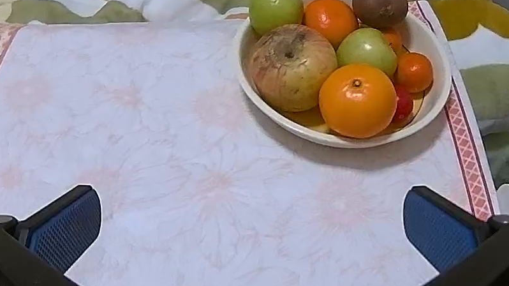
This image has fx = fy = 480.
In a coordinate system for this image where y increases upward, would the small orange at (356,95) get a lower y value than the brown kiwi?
yes
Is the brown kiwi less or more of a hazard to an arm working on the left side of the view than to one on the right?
less
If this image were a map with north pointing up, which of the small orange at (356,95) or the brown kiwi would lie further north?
the brown kiwi
